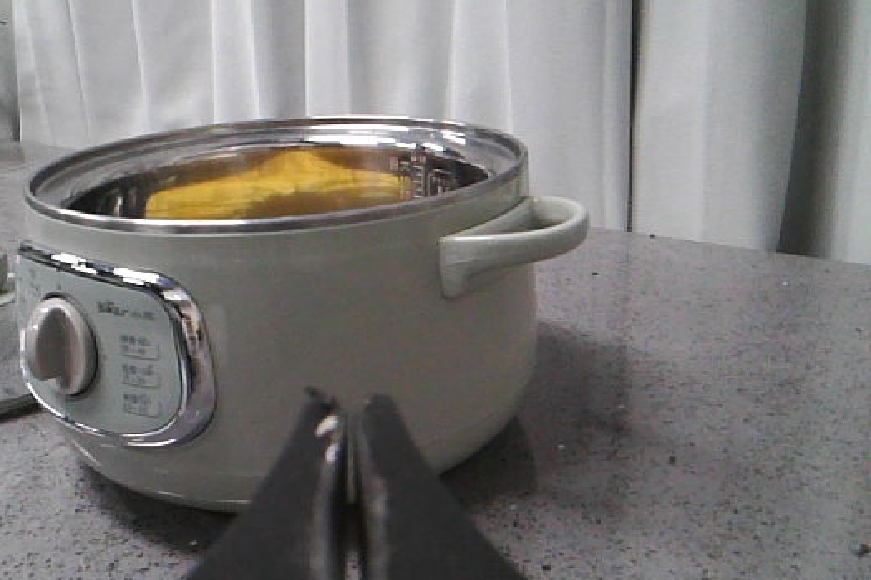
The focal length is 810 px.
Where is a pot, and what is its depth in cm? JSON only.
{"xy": [213, 272], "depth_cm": 29.8}
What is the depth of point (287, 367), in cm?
30.6
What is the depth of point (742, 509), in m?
0.341
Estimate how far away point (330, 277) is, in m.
0.299
